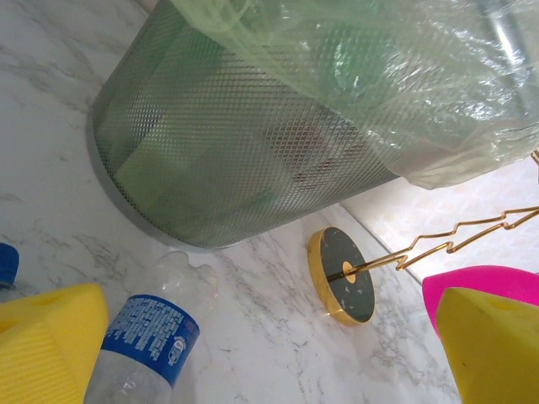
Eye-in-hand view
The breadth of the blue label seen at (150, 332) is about 5.2 cm.
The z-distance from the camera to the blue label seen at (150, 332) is 20.3 cm.
